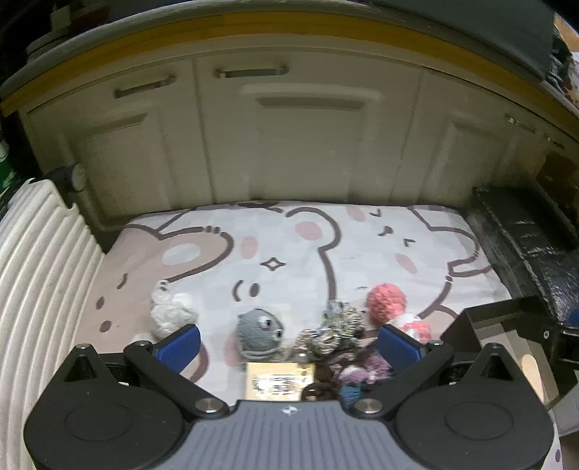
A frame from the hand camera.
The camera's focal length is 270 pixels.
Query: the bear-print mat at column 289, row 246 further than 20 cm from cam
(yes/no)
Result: Yes
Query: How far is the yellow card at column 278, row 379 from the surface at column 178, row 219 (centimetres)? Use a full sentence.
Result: Going straight from the yellow card at column 278, row 379 to the surface at column 178, row 219 covers 34.2 cm.
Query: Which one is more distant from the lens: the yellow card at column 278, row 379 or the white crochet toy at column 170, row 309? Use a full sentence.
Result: In this photo, of the yellow card at column 278, row 379 and the white crochet toy at column 170, row 309, the more distant one is the white crochet toy.
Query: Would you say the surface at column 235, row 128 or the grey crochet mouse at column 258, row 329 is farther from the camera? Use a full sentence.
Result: Of the surface at column 235, row 128 and the grey crochet mouse at column 258, row 329, the one farther from the camera is the surface at column 235, row 128.
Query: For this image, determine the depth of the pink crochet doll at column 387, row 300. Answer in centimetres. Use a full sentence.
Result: By my estimate, the pink crochet doll at column 387, row 300 is 30.8 cm from the camera.
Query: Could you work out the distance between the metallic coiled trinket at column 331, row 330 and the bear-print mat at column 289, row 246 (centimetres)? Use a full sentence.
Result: The real-world distance between the metallic coiled trinket at column 331, row 330 and the bear-print mat at column 289, row 246 is approximately 17.7 cm.
